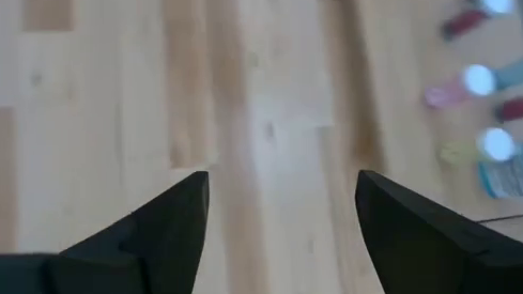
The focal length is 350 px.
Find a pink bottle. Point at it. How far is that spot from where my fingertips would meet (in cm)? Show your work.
Where the fingertips would meet: pixel (285, 186), depth ~ 10.9 cm
Pink bottle: pixel (474, 83), depth ~ 28.5 cm
Forward = object depth - fingertip depth = 28.5 - 10.9 = 17.6 cm
Right of the fingertips ~ 17.4 cm
Down from the fingertips ~ -5.5 cm
Straight-line distance = sqrt(forward**2 + right**2 + down**2) = sqrt(17.6**2 + 17.4**2 + (-5.5)**2) = 25.4 cm
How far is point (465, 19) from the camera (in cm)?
33.7
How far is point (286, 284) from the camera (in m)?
0.332
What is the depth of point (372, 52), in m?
0.347
